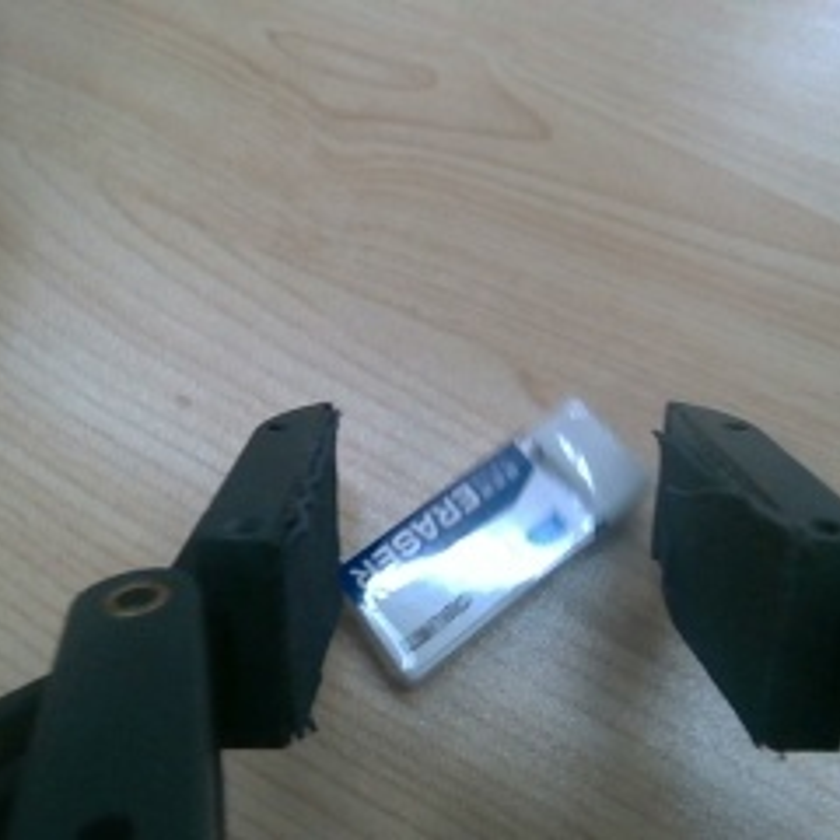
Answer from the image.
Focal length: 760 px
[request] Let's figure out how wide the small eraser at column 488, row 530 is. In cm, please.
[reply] roughly 1.7 cm
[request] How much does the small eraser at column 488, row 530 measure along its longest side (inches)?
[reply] roughly 1.7 in
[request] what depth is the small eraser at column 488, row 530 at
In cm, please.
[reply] roughly 10.1 cm
